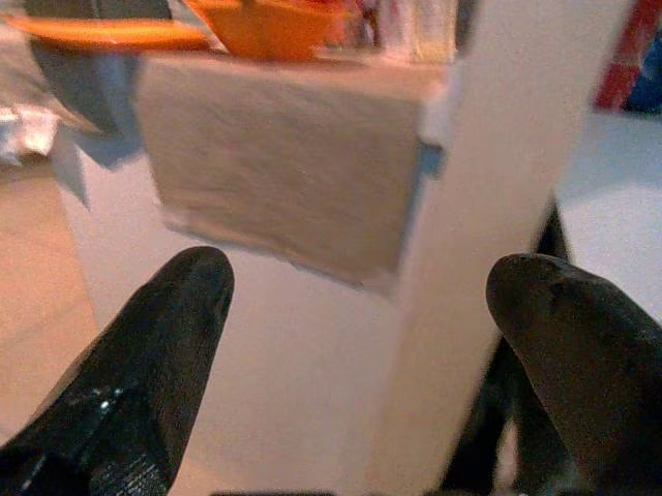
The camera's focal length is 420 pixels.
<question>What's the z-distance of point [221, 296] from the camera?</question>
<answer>9 cm.</answer>
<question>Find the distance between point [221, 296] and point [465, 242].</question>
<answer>29 cm.</answer>
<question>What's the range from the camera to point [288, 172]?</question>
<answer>38 cm.</answer>
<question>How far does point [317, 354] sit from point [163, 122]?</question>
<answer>31 cm.</answer>
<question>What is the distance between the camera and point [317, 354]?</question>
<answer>50 cm.</answer>
